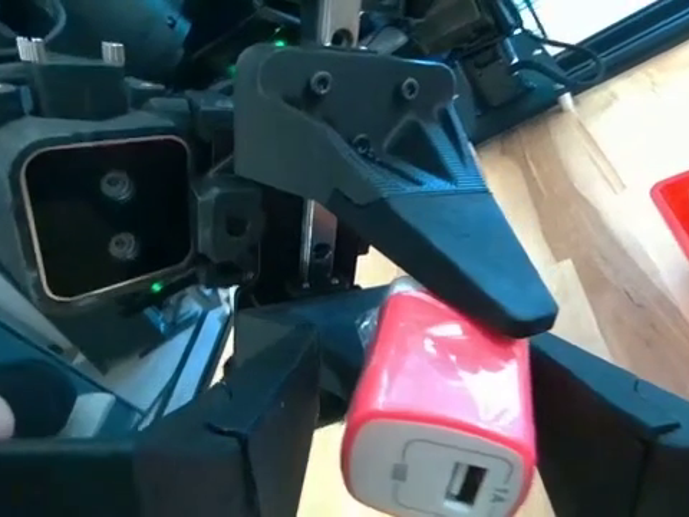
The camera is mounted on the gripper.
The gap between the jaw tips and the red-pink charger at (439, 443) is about 0.039 metres.
